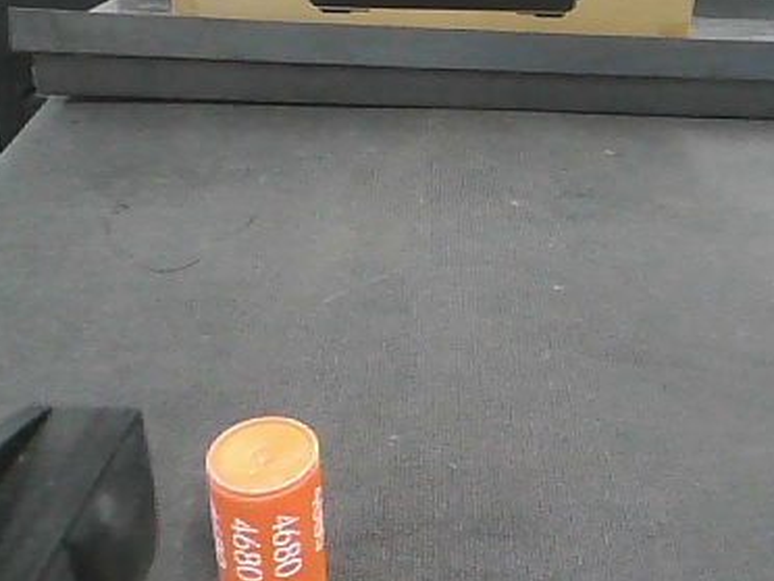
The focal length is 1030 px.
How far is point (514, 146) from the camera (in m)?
0.863
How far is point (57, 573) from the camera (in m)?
0.085
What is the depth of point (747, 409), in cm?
58.4
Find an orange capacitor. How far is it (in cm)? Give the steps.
Location: (263, 467)
Opposite edges: (212, 529), (322, 518)
Size in the image = sqrt((322 - 212)^2 + (529 - 518)^2) = 111 px
True size: about 4.4 cm
Distance from the camera = focal length * true size / size in the image = 1030 * 4.4 / 111 = 40.8 cm
